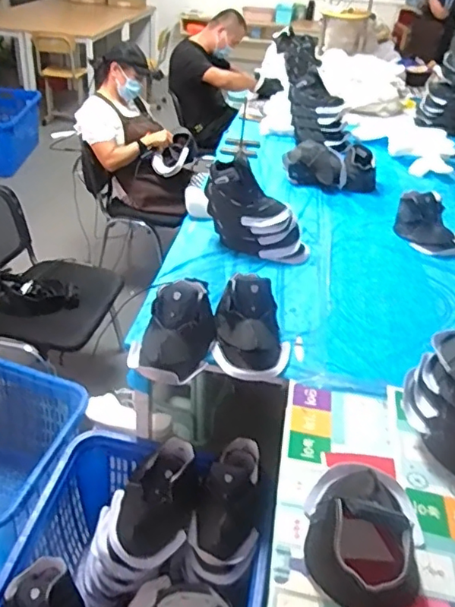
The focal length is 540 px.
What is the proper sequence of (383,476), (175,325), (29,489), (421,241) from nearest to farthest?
1. (383,476)
2. (175,325)
3. (29,489)
4. (421,241)

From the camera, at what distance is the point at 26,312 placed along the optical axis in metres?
1.947

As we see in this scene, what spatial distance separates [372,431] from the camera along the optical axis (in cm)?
121.4

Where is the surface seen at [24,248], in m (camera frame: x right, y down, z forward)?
(-0.802, -0.218, 2.113)

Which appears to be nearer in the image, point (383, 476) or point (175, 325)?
point (383, 476)

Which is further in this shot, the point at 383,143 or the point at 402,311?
the point at 383,143

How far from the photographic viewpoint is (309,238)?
72.95 inches

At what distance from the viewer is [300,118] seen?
2517 millimetres

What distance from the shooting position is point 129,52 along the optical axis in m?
2.624

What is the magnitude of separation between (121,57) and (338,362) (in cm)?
201.0

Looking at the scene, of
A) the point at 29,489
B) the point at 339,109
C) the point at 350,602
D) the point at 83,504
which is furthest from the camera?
the point at 339,109

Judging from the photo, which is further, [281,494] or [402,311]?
[402,311]

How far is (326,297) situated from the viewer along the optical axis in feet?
5.287

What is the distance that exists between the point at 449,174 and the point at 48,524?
6.595 ft

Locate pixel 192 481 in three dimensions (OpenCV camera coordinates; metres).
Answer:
(-0.089, 0.446, 1.409)

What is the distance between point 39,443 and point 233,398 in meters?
0.757

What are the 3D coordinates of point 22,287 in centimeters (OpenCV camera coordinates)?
(-75.5, -6.0, 197.7)

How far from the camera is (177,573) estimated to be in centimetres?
147.4

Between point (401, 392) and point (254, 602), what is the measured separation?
1.873 feet

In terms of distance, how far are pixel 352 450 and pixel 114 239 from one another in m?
2.020

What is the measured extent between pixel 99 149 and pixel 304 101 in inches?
38.00

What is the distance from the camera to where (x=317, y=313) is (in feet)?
5.080

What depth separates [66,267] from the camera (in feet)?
7.368
